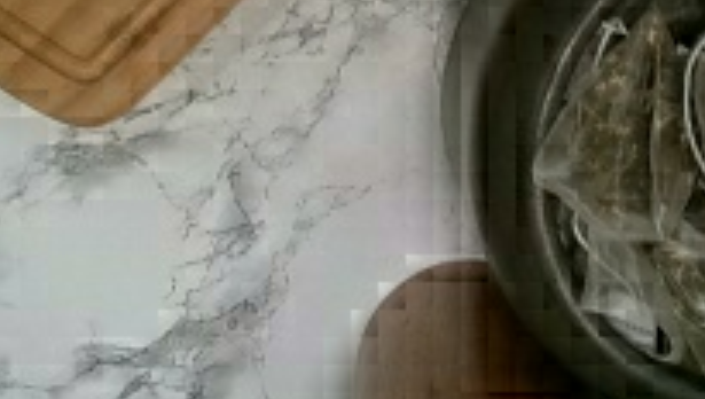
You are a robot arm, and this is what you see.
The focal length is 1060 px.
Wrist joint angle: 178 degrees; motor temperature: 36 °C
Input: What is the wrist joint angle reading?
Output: The wrist joint angle reads 178 degrees.
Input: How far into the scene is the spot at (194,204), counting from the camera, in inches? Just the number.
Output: 16.6
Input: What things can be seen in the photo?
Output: Grooved wooden board, brown rounded wooden piece, dark round container, mesh bags, marble-patterned surface
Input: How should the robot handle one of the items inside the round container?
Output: Pinch one mesh bag gently and lift it slowly so the thin mesh doesn't tear.
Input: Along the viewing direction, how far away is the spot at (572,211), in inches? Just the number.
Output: 10.9
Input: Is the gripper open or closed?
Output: Can't tell, no fingers clearly visible
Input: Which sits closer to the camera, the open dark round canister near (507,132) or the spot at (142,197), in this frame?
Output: open dark round canister near (507,132)
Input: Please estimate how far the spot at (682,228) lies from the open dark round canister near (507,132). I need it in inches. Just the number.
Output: 2.0
